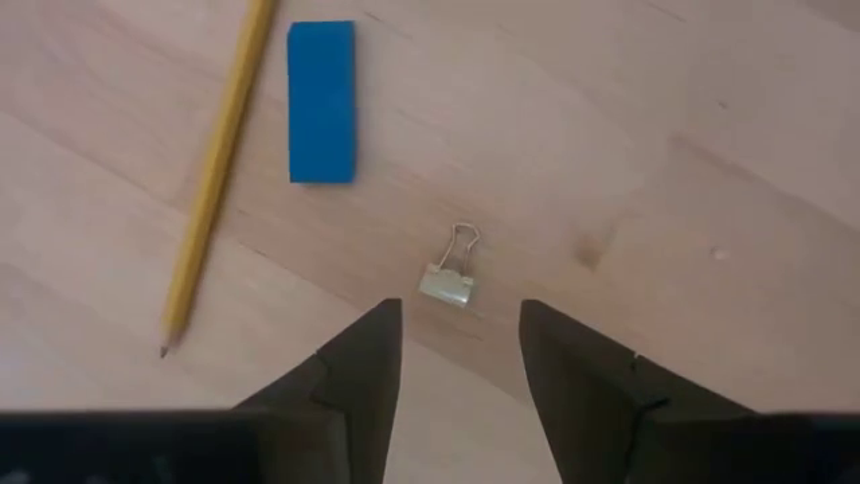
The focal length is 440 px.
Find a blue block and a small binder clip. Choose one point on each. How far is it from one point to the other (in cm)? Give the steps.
Blue block: pixel (320, 41), depth ≈ 13.2 cm
Small binder clip: pixel (446, 284), depth ≈ 13.6 cm
Gap across the image ≈ 8.3 cm
Depth gap = 13.6 - 13.2 = 0.4 cm
Distance = sqrt(gap across the image^2 + depth gap^2) = sqrt(8.3^2 + 0.4^2) = 8.3 cm
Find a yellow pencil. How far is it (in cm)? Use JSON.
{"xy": [234, 105], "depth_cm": 13.7}
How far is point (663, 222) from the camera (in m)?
0.130
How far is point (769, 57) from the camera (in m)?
0.124
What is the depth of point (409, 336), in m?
0.141
